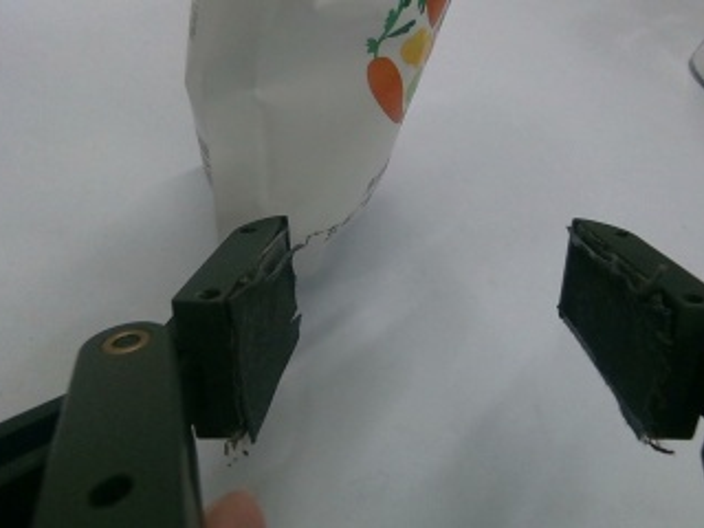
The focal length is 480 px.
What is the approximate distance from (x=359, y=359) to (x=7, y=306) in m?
0.086

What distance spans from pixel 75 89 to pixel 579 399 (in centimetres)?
19.0

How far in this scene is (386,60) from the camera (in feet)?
0.325

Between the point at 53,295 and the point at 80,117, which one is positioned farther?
the point at 80,117

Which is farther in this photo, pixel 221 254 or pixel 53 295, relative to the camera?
pixel 53 295

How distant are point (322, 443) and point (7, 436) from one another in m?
0.064

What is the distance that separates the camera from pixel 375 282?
0.469 feet

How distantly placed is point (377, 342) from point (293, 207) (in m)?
0.047

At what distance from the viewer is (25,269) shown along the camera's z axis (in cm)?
12.8

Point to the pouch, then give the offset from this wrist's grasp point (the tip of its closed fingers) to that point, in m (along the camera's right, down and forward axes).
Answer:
(295, 122), offset (-0.032, -0.031, -0.010)

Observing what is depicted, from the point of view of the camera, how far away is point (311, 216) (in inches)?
4.26

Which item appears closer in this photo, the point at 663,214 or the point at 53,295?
the point at 53,295

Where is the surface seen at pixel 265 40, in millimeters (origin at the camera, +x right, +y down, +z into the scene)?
(-15, -40, 87)

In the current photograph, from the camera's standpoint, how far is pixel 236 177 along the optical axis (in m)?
0.103

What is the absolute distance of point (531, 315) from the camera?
0.475ft

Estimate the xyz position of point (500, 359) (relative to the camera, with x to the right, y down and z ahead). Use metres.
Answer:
(0.043, 0.028, 0.134)

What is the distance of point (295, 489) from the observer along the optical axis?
0.350 feet

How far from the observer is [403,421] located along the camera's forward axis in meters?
0.119
